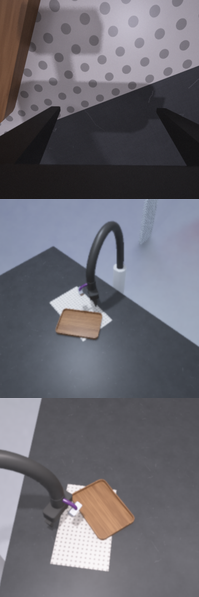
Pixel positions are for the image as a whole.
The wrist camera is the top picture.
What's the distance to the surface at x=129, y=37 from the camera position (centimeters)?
10.8 centimeters, roughly.
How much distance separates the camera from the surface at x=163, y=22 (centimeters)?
The camera is 10.3 centimeters from the surface at x=163, y=22.
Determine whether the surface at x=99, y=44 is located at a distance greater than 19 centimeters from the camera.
Nope
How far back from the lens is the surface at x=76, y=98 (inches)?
Estimated at 5.3 inches.
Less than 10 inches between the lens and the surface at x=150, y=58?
Yep
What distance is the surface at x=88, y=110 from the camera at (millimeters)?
Estimated at 140 millimeters.
